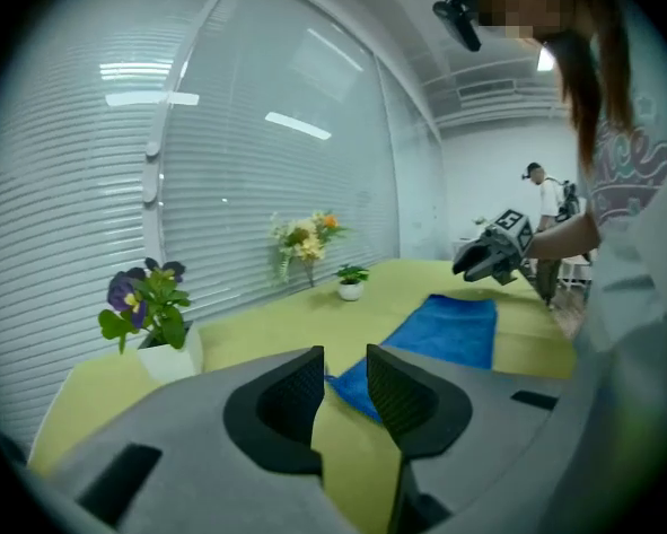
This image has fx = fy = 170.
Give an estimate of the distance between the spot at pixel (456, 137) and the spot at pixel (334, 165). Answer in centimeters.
311.6 centimeters.
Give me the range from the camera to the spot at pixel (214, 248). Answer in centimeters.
35.5 centimeters.
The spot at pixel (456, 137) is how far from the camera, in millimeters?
2050 millimeters.
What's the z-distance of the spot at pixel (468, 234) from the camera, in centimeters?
230.1 centimeters.
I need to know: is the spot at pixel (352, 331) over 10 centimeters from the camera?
Yes.
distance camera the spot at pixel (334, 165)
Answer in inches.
23.5 inches.
